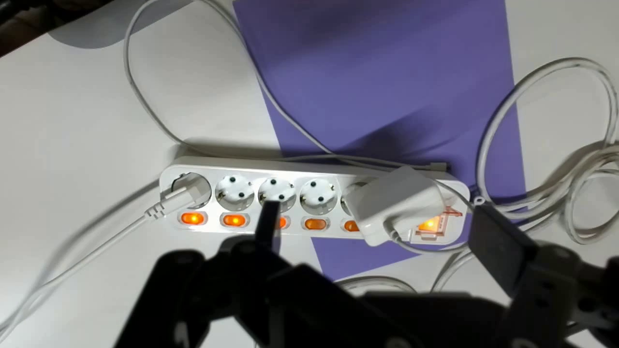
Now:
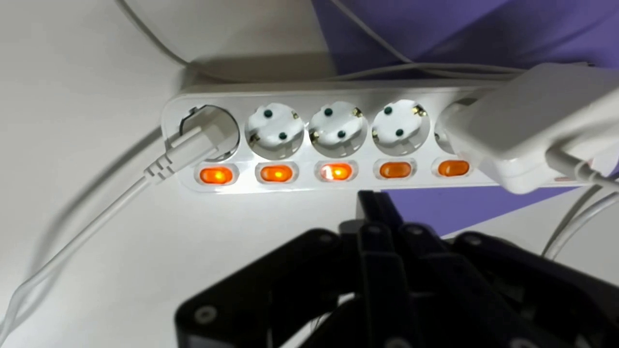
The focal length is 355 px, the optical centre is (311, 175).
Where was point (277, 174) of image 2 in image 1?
[235, 220]
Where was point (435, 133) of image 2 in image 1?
[341, 202]
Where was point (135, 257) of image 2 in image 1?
[123, 274]
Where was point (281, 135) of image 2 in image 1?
[240, 194]
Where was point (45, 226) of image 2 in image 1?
[58, 245]
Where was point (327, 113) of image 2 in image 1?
[272, 182]
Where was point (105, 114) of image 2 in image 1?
[119, 169]
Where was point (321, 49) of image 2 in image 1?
[273, 139]
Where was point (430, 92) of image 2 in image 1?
[337, 176]
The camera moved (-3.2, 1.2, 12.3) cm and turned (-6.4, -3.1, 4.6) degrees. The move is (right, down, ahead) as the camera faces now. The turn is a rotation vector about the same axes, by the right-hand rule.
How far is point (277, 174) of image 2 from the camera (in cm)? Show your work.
In image 1: (235, 220)
Lens distortion: small
Corrected for the turn = (235, 220) rotated by (6.4, 3.1, -4.6) degrees = (258, 185)
Shift in x = 258 - 277 = -19 px
Pixels from centre = 258 - 311 = -53 px
Depth = (focal length * move right - pixels from centre * move ahead) / shift = (355 * (-3.2) - (-53) * 12.3) / (-19) = (-1136 - (-651.9)) / (-19) = -484.1 / (-19) = 25.5 cm
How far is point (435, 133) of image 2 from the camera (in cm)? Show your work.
In image 1: (341, 202)
Lens distortion: small
Corrected for the turn = (341, 202) rotated by (6.4, 3.1, -4.6) degrees = (361, 159)
Shift in x = 361 - 435 = -74 px
Pixels from centre = 361 - 311 = 50 px
Depth = (focal length * move right - pixels from centre * move ahead) / shift = (355 * (-3.2) - 50 * 12.3) / (-74) = (-1136 - 615) / (-74) = -1751 / (-74) = 23.7 cm
